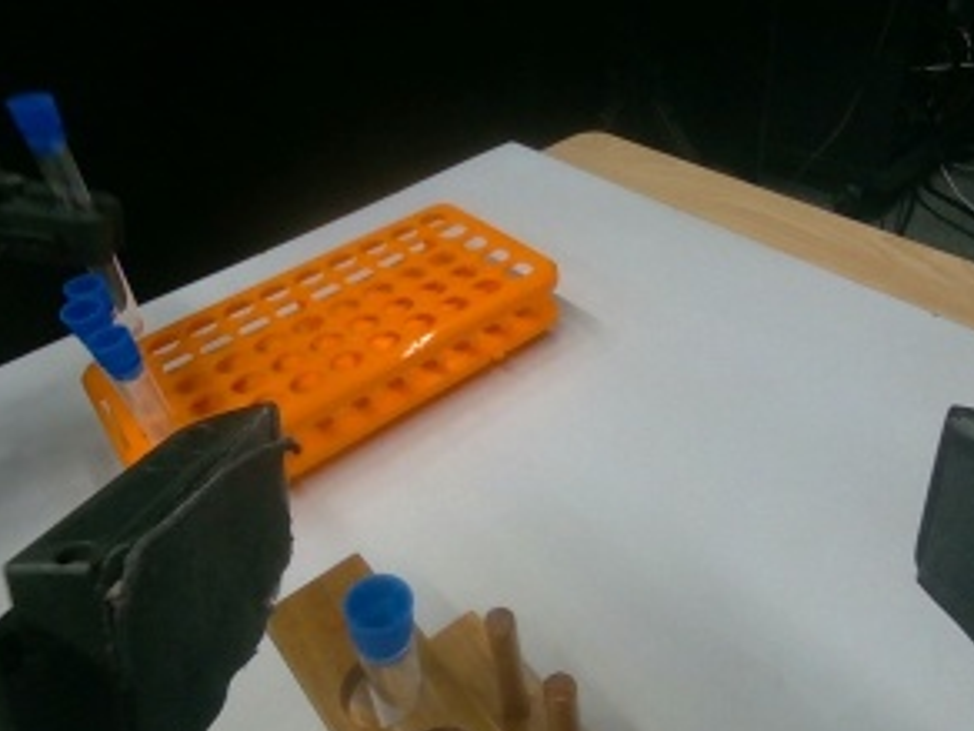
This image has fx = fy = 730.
In a depth map from this camera where larger values mean farther, would the blue cap located at [381, 595] have a smaller value than the blue-capped tube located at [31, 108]? Answer: Yes.
Seen from the camera, is the motion left or right when the hand shifts sideways from where the blue cap located at [381, 595] is to where the blue-capped tube is? Answer: Left.
Assuming the blue cap located at [381, 595] and the blue-capped tube were identical in real size, which would cover fewer pixels, the blue cap located at [381, 595] or the blue-capped tube? Answer: The blue-capped tube.
If I poke the right side of the blue-capped tube, as seen in the image, does it move closer to the blue cap located at [381, 595]? Answer: No.
